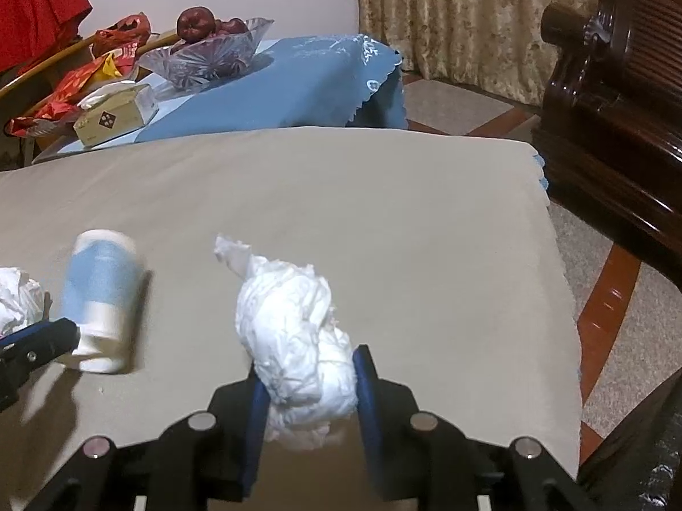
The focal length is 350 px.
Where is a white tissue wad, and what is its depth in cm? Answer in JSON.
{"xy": [286, 326], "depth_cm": 9.1}
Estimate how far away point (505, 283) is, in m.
0.179
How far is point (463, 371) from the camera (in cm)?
14.9
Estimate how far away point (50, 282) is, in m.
0.244
